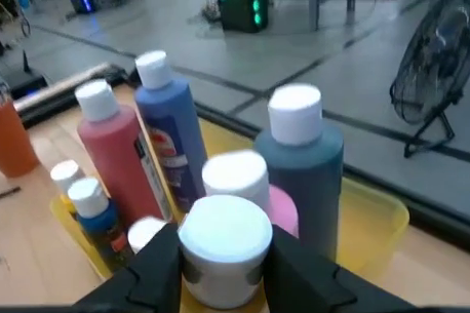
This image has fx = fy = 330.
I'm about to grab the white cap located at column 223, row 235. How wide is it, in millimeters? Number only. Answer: 23
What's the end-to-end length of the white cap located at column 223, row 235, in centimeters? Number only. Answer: 3.3
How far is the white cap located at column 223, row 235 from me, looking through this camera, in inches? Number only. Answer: 3.7
